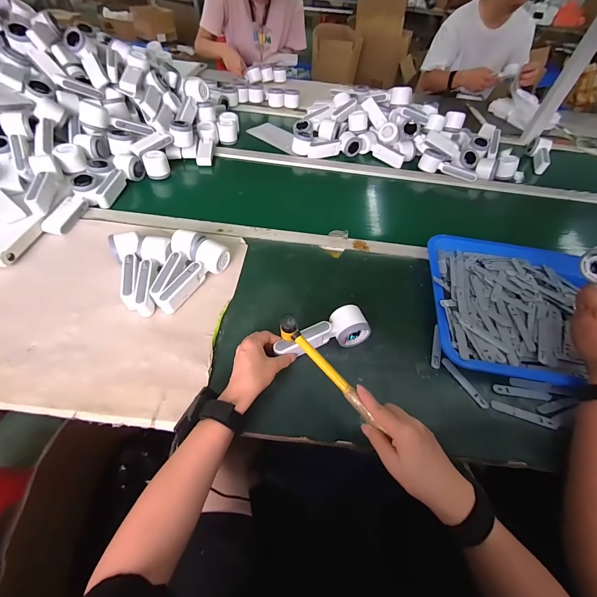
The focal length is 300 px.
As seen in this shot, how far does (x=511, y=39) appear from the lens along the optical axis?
142.1 cm

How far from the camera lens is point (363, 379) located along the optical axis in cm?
50.1

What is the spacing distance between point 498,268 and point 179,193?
0.845 metres

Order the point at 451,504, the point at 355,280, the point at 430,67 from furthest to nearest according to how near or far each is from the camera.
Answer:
1. the point at 430,67
2. the point at 355,280
3. the point at 451,504

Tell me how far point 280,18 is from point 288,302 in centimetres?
157.6

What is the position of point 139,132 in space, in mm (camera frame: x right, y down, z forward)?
(-433, -450, 821)

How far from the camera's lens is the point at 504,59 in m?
1.469

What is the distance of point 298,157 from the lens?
922mm

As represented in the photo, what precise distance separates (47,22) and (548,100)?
5.167ft

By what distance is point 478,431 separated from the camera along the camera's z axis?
0.462 metres

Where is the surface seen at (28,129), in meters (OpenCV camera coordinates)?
(-0.635, -0.398, 0.710)

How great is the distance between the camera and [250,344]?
1.466ft

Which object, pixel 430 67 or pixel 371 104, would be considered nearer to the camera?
pixel 371 104

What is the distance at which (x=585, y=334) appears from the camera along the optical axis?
472 millimetres

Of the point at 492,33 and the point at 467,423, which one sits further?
the point at 492,33

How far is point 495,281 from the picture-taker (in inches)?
24.54

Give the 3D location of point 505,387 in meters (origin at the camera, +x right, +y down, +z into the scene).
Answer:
(0.347, 0.148, 0.507)

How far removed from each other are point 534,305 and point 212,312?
62.0 cm

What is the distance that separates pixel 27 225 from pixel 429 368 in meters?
0.829

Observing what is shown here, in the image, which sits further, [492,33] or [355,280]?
[492,33]

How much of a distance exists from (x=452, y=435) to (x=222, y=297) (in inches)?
17.62

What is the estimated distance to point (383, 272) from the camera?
0.646m

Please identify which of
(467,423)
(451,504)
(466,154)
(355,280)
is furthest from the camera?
(466,154)
